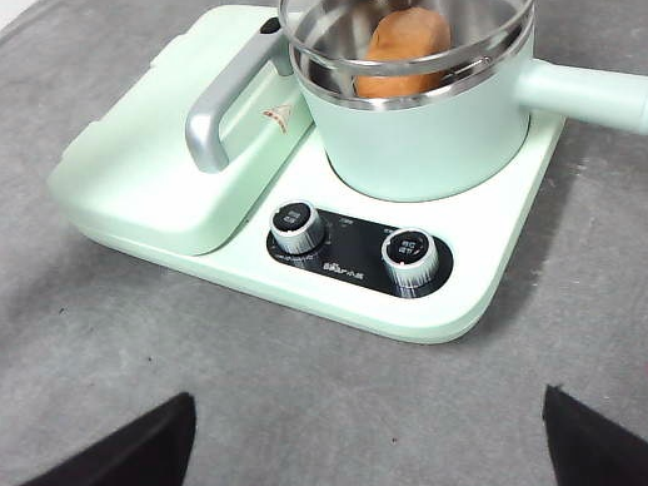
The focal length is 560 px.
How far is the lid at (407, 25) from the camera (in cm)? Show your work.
Real size ≈ 14.8 cm
Edge pixels: (283, 25), (518, 25)
Size in pixels = 518 − 283 = 235 px
Distance = focal length × real size ÷ size in pixels = 560 × 14.8 ÷ 235 = 35.3 cm
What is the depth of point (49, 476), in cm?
8.7
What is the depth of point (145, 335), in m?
0.442
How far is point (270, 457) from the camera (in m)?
0.361
